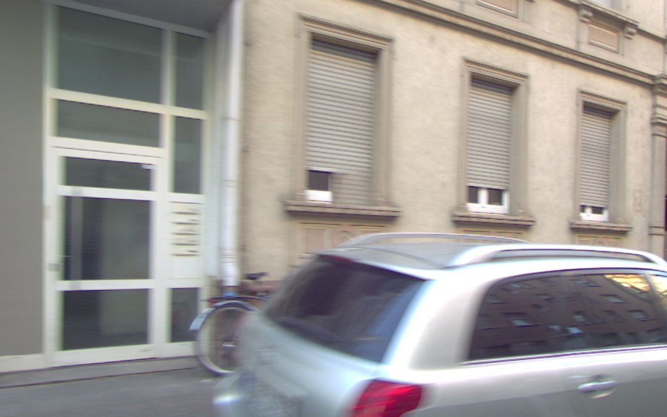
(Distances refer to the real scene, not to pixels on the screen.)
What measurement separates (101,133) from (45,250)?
1.43m

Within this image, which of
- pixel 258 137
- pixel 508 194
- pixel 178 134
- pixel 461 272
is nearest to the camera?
pixel 461 272

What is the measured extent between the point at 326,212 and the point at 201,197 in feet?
4.70

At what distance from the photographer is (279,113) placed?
586 centimetres

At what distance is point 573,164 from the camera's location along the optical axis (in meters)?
8.24

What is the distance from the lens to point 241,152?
5642 millimetres

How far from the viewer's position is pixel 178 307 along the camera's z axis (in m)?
6.83

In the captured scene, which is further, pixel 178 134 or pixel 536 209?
pixel 536 209

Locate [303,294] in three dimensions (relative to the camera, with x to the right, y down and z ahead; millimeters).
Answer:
(-147, 403, 2451)

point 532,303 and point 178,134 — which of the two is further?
point 178,134

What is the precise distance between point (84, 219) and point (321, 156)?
270 centimetres

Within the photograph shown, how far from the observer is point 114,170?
697 cm

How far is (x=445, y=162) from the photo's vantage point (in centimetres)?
699

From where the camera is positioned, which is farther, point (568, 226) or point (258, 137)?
point (568, 226)

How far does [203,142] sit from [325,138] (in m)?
1.46

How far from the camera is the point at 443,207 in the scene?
6944 millimetres

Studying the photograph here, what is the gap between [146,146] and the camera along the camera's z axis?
5.52m

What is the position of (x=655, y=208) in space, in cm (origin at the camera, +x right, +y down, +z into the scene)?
(598, 0, 921)

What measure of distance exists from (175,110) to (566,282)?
14.6 feet

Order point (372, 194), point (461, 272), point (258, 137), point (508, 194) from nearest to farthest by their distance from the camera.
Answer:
1. point (461, 272)
2. point (258, 137)
3. point (372, 194)
4. point (508, 194)

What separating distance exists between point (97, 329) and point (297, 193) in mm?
3456

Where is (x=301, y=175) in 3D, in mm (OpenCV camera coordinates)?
(-367, -359, 5975)

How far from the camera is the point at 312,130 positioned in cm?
626
